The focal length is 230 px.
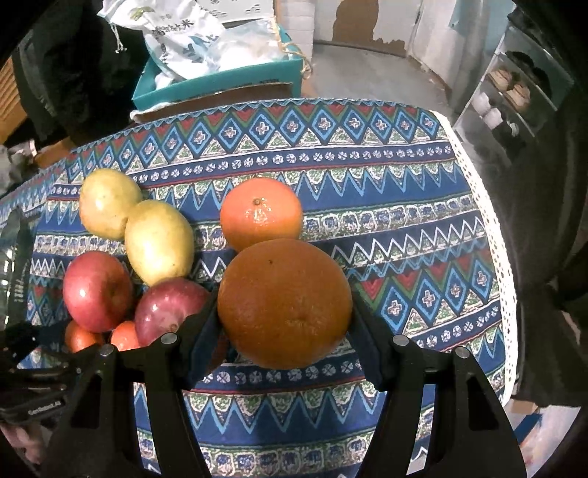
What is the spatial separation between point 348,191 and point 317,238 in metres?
0.061

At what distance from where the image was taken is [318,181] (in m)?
0.226

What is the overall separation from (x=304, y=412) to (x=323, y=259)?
0.138 meters

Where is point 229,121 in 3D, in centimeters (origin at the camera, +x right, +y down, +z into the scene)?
(-6.4, -13.6, 23.5)

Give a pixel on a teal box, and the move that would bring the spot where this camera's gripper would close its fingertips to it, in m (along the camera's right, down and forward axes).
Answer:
[221,85], offset (-0.122, -0.328, 0.221)

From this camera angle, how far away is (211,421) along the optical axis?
0.437ft

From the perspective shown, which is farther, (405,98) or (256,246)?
(405,98)

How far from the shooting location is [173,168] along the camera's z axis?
0.754ft

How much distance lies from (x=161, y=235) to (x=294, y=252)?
0.364 ft

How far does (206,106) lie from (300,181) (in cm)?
31.8

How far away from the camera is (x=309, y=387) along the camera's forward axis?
0.505 ft

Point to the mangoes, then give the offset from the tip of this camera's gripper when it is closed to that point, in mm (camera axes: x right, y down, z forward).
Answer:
[158, 241], offset (-94, -34, 21)

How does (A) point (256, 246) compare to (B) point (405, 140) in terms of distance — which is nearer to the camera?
(A) point (256, 246)

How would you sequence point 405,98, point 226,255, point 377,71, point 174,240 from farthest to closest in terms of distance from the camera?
point 377,71, point 405,98, point 226,255, point 174,240

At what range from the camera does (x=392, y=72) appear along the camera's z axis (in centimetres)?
97.2

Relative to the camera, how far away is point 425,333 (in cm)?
16.5

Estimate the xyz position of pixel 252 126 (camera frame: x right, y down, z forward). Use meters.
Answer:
(-0.036, -0.128, 0.236)

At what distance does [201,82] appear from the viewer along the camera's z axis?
0.332 metres

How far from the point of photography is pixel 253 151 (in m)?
0.234
